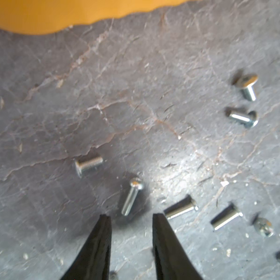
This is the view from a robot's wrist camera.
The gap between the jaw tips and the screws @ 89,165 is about 4.2 centimetres.
